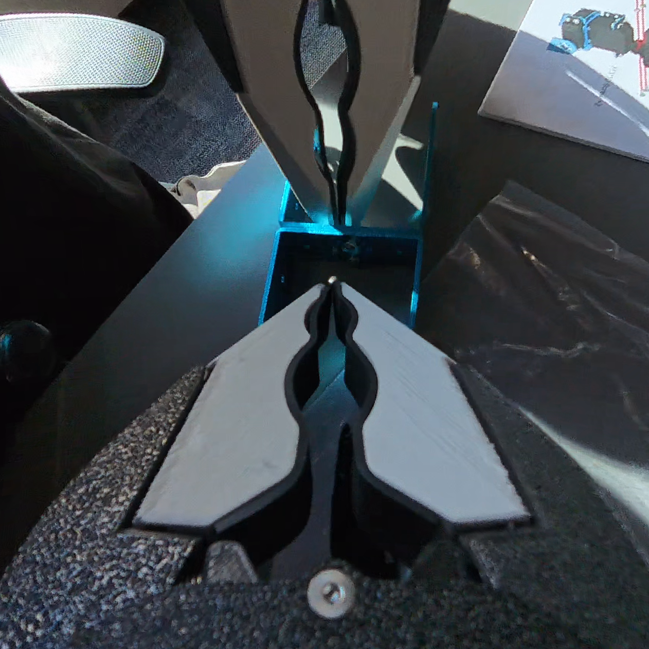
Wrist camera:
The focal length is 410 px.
Could you work out the distance between the dark table located at (175, 316) and the point at (125, 475) in centimeters?
12.4

Distance of the dark table located at (175, 316) from the lens in centimeters?
18.8

Quick one: the point at (539, 390) or the point at (359, 379), which is farther out from the camera?
point at (539, 390)

Is the point at (318, 463) more remote from the camera than the point at (122, 299)?
Nope

From this vantage point, how far off is the point at (125, 475) in centimeters?
7.2

Would you say the point at (641, 532) sits under 6 cm away from the camera?
Nope

